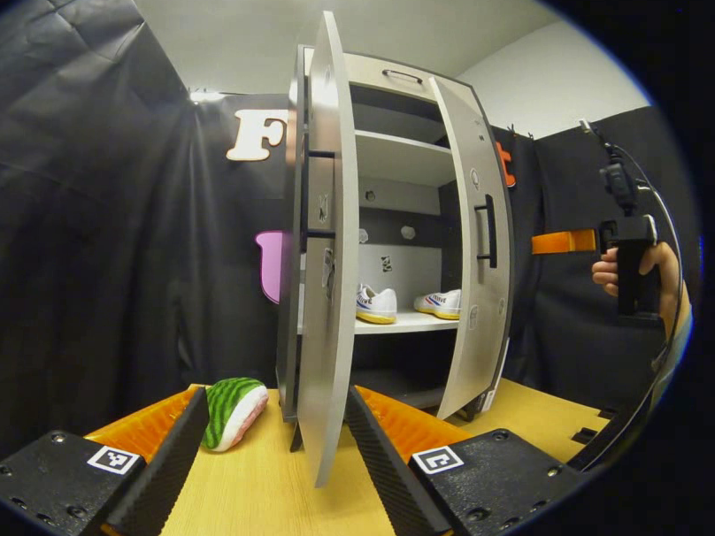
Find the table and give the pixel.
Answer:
(252, 510)

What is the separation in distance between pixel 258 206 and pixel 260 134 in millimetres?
375

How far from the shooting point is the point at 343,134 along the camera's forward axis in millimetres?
243

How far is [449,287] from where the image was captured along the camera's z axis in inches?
34.18

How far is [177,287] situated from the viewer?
908 millimetres

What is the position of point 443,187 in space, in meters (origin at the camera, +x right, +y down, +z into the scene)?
(0.301, -0.292, 0.883)

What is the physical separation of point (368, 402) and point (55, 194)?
56.5 cm

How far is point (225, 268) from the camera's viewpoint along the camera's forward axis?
3.226ft

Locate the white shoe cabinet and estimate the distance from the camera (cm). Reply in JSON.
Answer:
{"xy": [394, 90], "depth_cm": 55.7}

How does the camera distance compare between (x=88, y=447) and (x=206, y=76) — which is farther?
(x=206, y=76)

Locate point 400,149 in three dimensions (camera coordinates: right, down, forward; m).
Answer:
(0.120, -0.317, 0.624)

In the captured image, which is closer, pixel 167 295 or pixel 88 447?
pixel 88 447

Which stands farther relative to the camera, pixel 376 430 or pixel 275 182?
pixel 275 182

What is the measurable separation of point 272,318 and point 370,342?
442 millimetres

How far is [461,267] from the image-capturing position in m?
0.805

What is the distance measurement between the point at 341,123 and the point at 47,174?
476 mm

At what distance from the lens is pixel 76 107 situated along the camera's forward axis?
237 millimetres

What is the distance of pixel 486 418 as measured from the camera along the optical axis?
2.034 feet

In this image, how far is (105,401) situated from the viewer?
15.97 inches
